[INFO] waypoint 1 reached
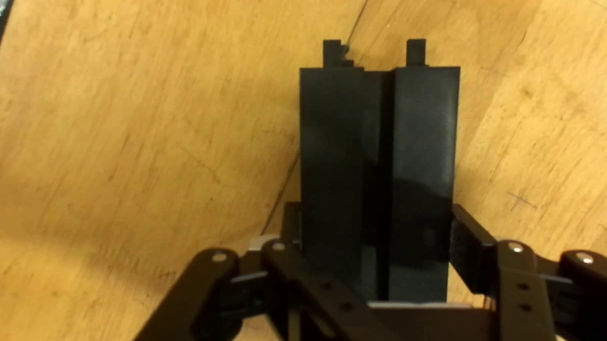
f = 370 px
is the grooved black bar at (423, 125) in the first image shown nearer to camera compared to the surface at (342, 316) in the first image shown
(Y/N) N.
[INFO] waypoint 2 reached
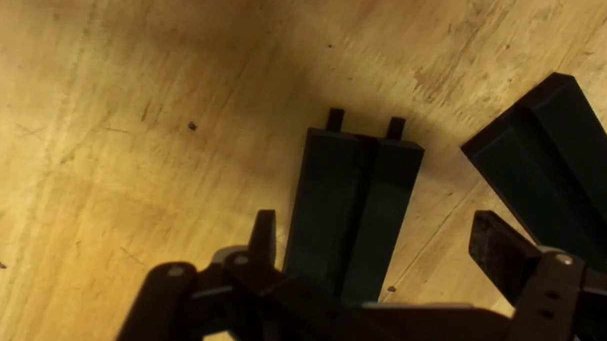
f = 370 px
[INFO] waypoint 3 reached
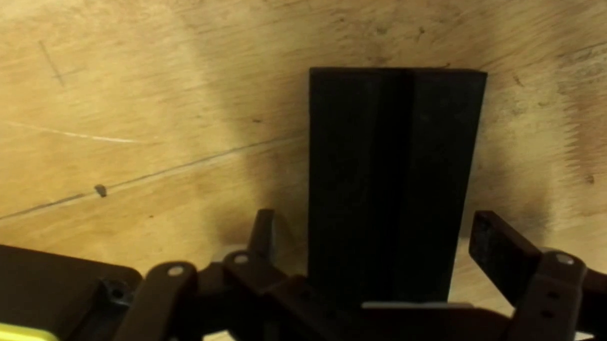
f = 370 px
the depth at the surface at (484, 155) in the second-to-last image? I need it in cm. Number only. 20.5
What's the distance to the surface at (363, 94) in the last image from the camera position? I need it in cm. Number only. 13.2
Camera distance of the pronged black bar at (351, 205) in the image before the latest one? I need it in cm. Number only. 21.3
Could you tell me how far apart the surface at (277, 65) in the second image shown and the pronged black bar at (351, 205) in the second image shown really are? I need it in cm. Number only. 8.9
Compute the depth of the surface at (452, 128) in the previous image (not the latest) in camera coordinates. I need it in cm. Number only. 21.0
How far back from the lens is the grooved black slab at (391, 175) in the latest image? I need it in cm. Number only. 14.6
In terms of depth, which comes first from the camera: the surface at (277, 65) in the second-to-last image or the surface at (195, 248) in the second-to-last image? surface at (277, 65) in the second-to-last image
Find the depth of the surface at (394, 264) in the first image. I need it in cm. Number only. 16.1
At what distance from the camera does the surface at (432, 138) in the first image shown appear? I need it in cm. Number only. 15.0
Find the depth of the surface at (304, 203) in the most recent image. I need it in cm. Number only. 16.5
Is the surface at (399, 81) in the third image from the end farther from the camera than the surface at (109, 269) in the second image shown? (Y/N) N.
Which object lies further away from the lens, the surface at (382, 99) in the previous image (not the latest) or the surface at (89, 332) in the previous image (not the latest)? surface at (89, 332) in the previous image (not the latest)
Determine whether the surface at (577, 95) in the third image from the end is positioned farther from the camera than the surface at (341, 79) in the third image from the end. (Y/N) Y.
